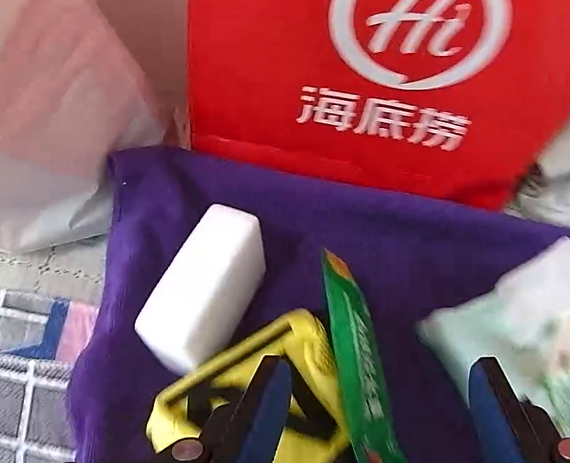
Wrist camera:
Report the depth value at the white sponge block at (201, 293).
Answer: 200 millimetres
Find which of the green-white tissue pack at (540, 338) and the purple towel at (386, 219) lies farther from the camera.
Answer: the purple towel
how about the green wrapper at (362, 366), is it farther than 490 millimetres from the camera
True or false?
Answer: false
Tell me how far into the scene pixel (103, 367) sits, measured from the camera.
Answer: 191 millimetres
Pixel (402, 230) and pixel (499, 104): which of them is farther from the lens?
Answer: pixel (402, 230)
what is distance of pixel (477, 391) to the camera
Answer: 98 millimetres
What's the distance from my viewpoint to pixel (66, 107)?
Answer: 194 millimetres
